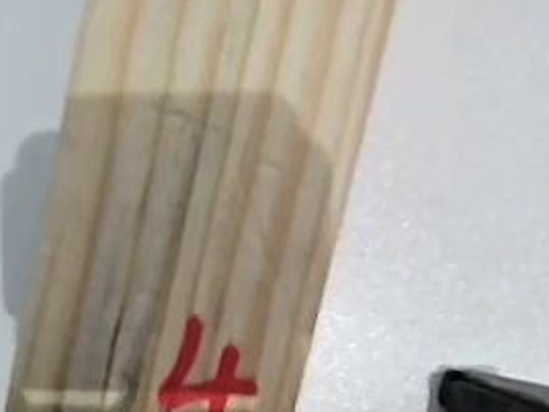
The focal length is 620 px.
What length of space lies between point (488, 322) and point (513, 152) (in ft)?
0.094

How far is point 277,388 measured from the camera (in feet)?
0.301

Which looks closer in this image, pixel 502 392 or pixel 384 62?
pixel 502 392

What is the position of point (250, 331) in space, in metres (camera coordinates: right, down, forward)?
(-0.003, 0.018, 0.092)

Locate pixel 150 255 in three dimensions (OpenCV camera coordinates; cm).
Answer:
(-1.8, 0.7, 9.2)

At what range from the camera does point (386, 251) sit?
0.368ft

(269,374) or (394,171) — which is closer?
(269,374)

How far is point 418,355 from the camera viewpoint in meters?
0.109

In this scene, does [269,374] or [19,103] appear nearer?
[269,374]

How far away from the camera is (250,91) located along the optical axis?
10.0cm

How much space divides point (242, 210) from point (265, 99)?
0.017 meters

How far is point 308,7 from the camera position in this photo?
0.105 meters

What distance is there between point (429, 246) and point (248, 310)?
0.121 ft

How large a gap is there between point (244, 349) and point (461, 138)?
2.10 inches

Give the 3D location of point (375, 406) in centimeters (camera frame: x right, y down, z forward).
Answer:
(1.8, 3.4, 10.6)

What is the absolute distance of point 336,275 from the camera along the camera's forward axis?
0.364 ft

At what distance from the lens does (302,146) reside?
100 mm

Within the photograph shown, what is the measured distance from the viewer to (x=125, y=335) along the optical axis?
9.0 cm

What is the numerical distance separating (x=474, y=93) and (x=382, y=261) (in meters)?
0.031

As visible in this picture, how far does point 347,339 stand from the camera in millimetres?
109

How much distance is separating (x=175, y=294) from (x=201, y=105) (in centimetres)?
2.9
